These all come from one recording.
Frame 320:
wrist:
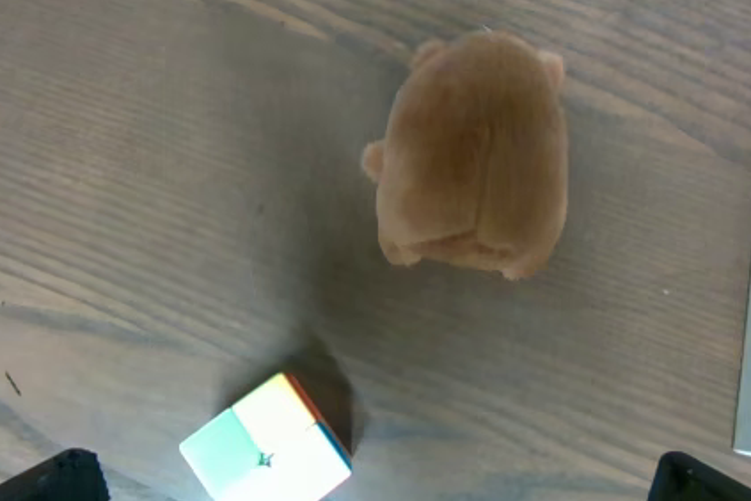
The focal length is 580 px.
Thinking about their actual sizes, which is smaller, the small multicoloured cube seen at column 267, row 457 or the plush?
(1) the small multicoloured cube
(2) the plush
(1)

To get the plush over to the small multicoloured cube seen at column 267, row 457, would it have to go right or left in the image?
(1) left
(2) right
(1)

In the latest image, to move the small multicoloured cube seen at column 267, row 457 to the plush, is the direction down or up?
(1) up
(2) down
(1)

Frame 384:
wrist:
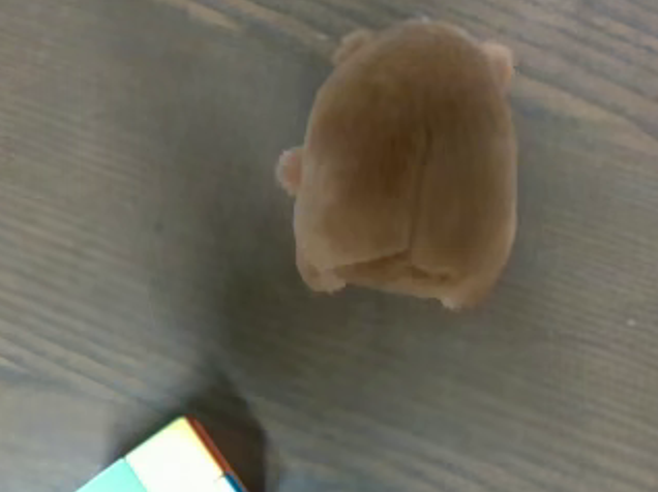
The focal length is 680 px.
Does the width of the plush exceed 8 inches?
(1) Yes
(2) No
(2)

